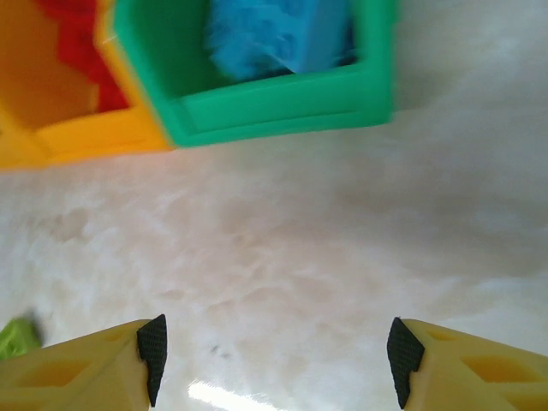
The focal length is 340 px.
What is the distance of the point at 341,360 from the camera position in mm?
173

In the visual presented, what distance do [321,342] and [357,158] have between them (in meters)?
0.100

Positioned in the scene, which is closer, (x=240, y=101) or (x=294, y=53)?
(x=294, y=53)

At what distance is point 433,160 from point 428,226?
33mm

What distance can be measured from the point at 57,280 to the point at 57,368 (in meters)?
0.234

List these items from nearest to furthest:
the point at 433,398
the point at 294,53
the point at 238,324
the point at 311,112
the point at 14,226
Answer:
the point at 433,398 < the point at 294,53 < the point at 311,112 < the point at 238,324 < the point at 14,226

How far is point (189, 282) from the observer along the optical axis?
0.216 meters

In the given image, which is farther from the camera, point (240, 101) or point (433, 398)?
point (240, 101)

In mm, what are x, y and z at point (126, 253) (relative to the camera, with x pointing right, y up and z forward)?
(-106, -31, 240)

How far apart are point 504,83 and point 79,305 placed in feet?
1.000

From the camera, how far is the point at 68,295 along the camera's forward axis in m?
0.258

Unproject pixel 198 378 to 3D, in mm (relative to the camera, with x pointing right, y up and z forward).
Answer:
(-46, -104, 205)

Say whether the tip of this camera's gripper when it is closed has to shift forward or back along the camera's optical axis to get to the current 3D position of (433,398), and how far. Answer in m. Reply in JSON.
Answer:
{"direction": "back", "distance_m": 0.023}

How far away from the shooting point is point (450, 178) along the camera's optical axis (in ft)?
0.538

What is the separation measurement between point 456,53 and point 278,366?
0.190 m

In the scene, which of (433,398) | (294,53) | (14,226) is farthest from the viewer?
(14,226)

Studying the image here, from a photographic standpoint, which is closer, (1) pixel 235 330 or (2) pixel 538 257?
(2) pixel 538 257

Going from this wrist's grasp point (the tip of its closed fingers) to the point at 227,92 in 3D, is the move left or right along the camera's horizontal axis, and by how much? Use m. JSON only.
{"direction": "left", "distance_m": 0.024}

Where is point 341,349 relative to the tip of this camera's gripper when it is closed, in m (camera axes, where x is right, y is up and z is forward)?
(0.034, -0.038, 0.081)

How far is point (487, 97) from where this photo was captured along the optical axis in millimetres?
162

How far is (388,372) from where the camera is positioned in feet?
0.538

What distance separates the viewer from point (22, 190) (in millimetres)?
298

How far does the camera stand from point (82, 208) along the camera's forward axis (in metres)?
0.264

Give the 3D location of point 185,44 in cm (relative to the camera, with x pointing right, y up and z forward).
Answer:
(-5.0, 9.3, 19.0)

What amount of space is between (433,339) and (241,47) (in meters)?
0.164

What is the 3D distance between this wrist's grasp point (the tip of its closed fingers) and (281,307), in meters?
0.099

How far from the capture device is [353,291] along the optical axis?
175 mm
